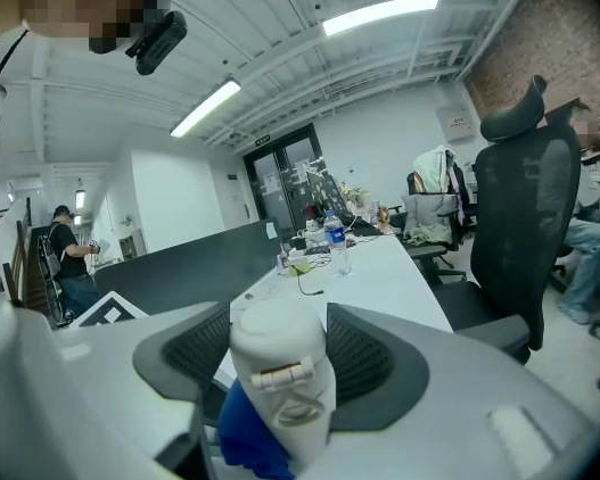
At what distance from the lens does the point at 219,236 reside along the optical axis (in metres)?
0.540

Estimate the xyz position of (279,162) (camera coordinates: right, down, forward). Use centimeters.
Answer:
(-44.7, -178.3, 367.6)

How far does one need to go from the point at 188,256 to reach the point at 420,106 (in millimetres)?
4039

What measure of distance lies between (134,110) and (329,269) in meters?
2.985

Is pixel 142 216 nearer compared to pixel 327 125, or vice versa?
pixel 142 216

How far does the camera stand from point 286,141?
3488 mm

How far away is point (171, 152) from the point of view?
2.096m

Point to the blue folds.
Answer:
[252, 437]

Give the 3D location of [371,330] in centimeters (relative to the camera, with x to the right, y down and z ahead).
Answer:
(3.8, 4.7, 8.4)

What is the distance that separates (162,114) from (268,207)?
288.4 cm

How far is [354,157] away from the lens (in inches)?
119.48

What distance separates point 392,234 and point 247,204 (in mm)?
3450

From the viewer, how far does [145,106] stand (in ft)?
4.357

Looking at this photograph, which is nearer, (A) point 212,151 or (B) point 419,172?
(B) point 419,172

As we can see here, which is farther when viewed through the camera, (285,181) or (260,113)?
(285,181)

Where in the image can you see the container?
(280, 386)

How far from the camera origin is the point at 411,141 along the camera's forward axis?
259.7cm

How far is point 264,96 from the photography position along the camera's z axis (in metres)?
2.148

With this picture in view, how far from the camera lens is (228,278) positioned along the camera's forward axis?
1.829ft
